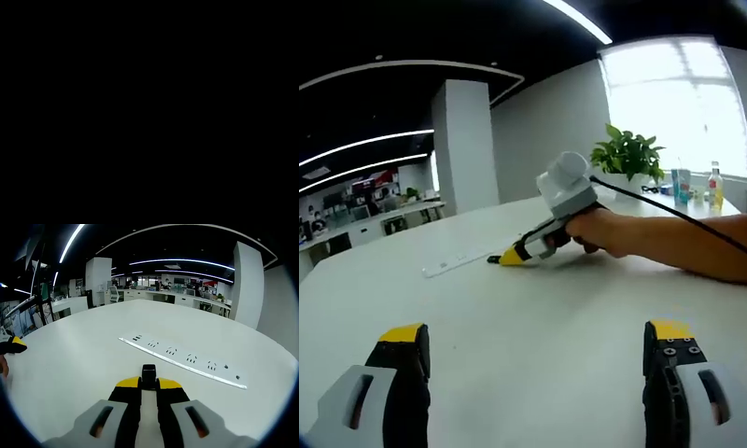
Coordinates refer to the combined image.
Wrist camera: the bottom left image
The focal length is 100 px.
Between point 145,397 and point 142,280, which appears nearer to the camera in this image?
point 145,397

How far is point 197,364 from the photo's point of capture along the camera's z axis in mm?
156

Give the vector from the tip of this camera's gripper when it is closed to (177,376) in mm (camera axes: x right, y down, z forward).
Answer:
(31, 7, 6)

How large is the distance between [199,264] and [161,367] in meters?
5.577

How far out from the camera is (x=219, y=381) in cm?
11.5

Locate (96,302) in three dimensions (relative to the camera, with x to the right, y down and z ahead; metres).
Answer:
(-2.440, -1.509, 3.928)

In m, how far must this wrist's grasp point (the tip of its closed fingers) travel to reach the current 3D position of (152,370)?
0.012

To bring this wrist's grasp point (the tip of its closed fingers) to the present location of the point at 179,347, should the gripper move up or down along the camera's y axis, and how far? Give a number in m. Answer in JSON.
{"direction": "up", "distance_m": 0.029}

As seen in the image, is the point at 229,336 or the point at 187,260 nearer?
the point at 229,336

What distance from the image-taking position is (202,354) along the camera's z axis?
181 mm

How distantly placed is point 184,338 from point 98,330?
0.781 ft

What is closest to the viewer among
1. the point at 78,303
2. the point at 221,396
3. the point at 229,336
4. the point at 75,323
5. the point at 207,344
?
the point at 221,396

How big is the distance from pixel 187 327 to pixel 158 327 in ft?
0.323

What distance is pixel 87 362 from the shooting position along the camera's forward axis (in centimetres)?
14.8

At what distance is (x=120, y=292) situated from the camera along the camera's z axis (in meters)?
2.983

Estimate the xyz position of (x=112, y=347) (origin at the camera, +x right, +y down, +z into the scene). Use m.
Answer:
(-0.076, 0.026, 0.193)

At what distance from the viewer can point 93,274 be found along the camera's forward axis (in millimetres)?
3293

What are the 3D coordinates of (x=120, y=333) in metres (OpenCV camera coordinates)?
(-0.074, -0.003, 0.247)

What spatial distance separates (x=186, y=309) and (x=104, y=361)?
0.550m

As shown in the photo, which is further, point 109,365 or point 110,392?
point 109,365

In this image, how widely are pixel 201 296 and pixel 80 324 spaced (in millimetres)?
4065

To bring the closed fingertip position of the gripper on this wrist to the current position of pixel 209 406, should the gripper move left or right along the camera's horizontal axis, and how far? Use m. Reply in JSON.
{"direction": "right", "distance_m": 0.066}

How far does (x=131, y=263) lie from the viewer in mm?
4156

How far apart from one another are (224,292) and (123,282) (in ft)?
18.194

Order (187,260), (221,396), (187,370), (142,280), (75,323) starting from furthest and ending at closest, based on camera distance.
(142,280) > (187,260) > (75,323) > (187,370) > (221,396)

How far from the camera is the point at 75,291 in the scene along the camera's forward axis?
12.951 ft

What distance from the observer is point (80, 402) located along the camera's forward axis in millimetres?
79
